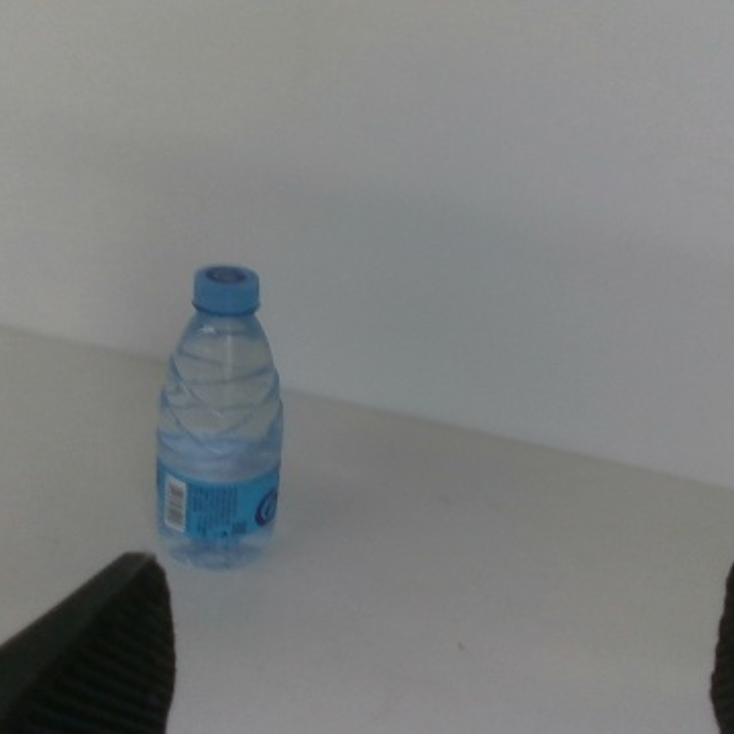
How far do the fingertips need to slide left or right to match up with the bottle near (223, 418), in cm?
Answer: left: 9.8 centimetres
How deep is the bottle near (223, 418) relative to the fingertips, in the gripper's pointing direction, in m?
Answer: 0.315 metres
